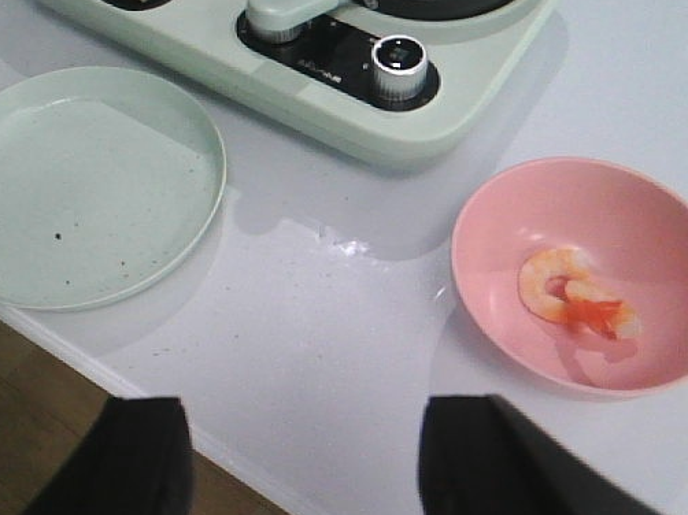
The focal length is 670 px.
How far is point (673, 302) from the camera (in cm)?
35.2
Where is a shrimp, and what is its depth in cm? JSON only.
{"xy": [559, 291], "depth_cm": 37.2}
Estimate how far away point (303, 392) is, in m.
0.363
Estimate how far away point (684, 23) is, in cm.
50.3
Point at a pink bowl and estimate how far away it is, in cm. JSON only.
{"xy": [654, 252], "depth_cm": 36.5}
